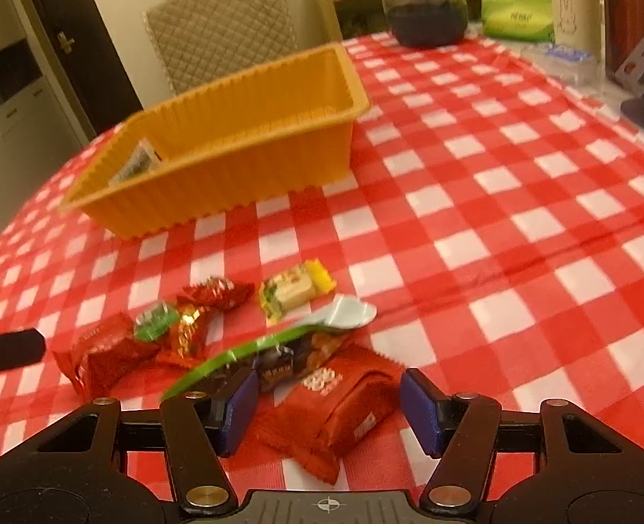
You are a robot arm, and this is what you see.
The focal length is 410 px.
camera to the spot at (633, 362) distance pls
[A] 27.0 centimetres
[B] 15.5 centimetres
B
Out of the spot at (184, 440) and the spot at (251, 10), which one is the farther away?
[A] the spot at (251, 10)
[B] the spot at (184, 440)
A
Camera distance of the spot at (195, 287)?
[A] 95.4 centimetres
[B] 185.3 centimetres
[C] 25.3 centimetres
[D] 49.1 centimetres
C
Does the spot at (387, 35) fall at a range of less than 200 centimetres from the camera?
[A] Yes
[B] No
A
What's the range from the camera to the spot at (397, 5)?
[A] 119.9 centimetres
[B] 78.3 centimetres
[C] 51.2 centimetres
C
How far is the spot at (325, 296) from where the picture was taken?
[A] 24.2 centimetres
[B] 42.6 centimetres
A
